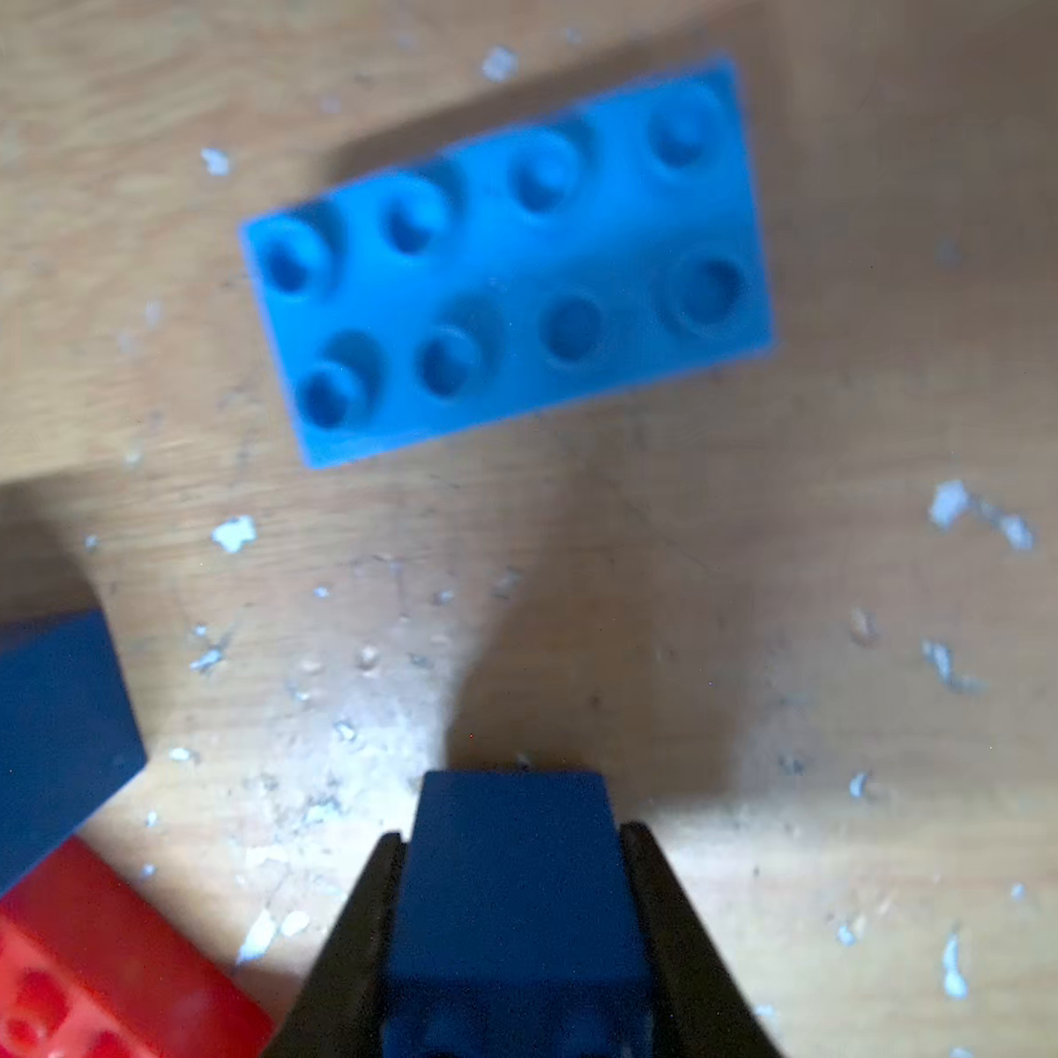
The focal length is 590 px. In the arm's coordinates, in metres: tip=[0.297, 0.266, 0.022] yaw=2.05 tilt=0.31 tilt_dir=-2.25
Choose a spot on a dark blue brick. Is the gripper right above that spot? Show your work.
Dark blue brick: pixel (538, 270)
Going straight down, the gripper lands at: (496, 863)
Error right in the picture ≈ 0.006 m
Error up in the picture ≈ 0.083 m
Picture right, in the arm's axes = (cos(yaw), sin(yaw)) = (cos(2.05), sin(2.05)) = (-0.461, 0.887)
Picture up, in the arm's axes = (-sin(yaw), cos(yaw)) = (-0.887, -0.461)
Move = error right × picture right + error up × picture up = 0.006 × (-0.461, 0.887) + 0.083 × (-0.887, -0.461) = (-0.076, -0.033) m
Target = tip + move = (0.297, 0.266) + (-0.076, -0.033) = (0.221, 0.233) m
Length of the move = √((-0.076)² + (-0.033)²) = 0.083 m
Lined up (within 0.02 m)? 0.083 ≥ 0.02, so no
